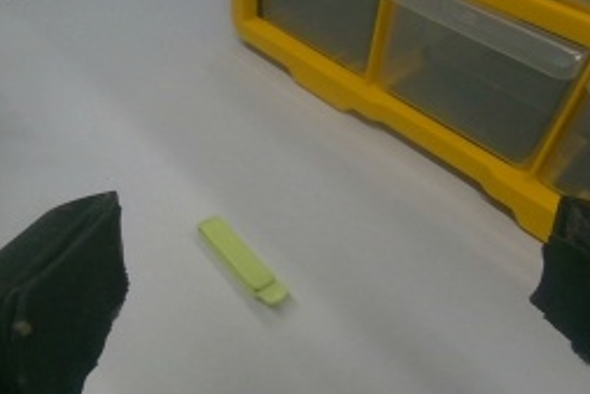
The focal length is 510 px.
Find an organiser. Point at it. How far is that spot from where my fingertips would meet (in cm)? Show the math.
Where the fingertips would meet: pixel (321, 222), depth ≈ 11.2 cm
Organiser: pixel (476, 68), depth ≈ 28.1 cm
Ahead = object depth - fingertip depth = 28.1 - 11.2 = 16.9 cm
Right of the fingertips ≈ 10.0 cm
Down from the fingertips ≈ -7.5 cm
Straight-line distance = sqrt(ahead^2 + right^2 + down^2) = sqrt(16.9^2 + 10.0^2 + (-7.5)^2) = 21.0 cm
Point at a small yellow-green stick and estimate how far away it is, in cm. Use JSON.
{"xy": [243, 259], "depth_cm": 25.9}
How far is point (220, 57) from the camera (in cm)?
40.9
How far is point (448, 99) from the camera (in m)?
0.31
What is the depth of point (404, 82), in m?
0.33
